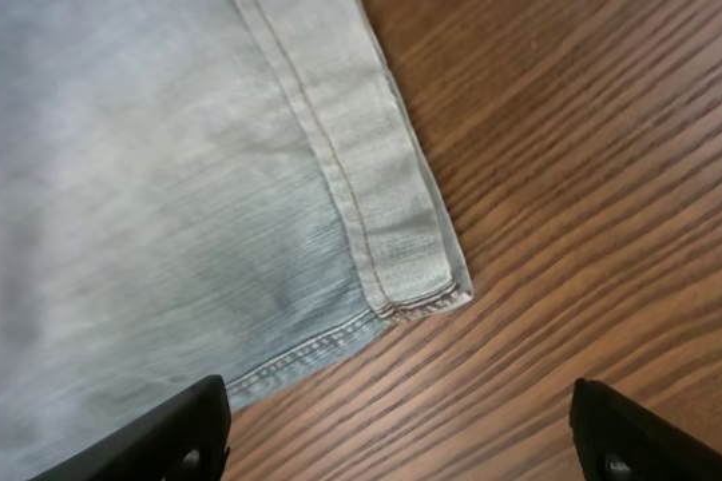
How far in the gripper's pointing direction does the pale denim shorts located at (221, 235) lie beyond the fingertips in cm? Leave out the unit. 7.7
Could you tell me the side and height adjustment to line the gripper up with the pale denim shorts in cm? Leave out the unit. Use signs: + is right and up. (-7.1, 0.4)
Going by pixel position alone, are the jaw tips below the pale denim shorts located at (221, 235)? yes
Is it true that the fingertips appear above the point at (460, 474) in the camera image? yes
